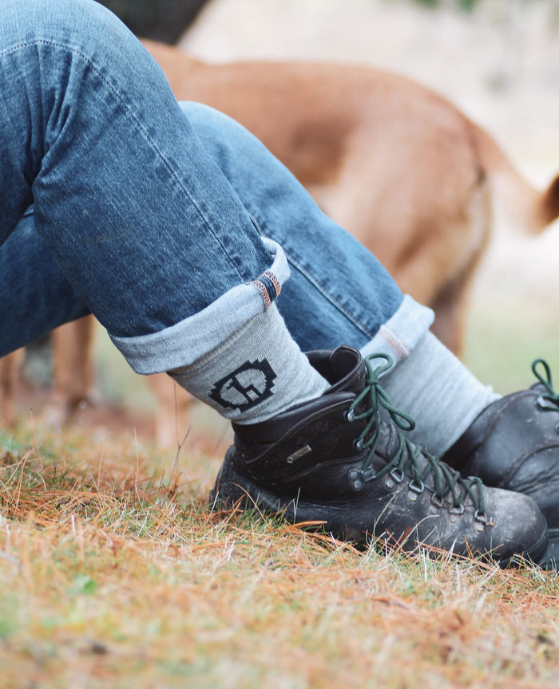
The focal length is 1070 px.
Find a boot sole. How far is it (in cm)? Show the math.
Pixel: (252, 500)
Opposite edges: (212, 490), (557, 560)
Span in the image = sqrt((557 - 212)**2 + (560 - 490)**2) = 352 px
Real span ~ 29.9 cm
Depth = focal length * real span / span in the image = 1070 * 29.9 / 352 = 90.9 cm
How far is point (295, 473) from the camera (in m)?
0.874
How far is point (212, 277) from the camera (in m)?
0.803
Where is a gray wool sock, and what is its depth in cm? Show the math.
Pixel: (253, 372)
Opposite edges: (180, 383), (309, 364)
Span in the image = sqrt((309 - 180)**2 + (383 - 364)**2) = 130 px
Real span ~ 10.2 cm
Depth = focal length * real span / span in the image = 1070 * 10.2 / 130 = 84.0 cm
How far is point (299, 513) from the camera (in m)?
0.893
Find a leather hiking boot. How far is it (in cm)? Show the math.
Pixel: (370, 476)
Opposite edges: (234, 423), (545, 541)
Span in the image = sqrt((545 - 234)**2 + (541 - 423)**2) = 333 px
Real span ~ 27.4 cm
Depth = focal length * real span / span in the image = 1070 * 27.4 / 333 = 88.0 cm
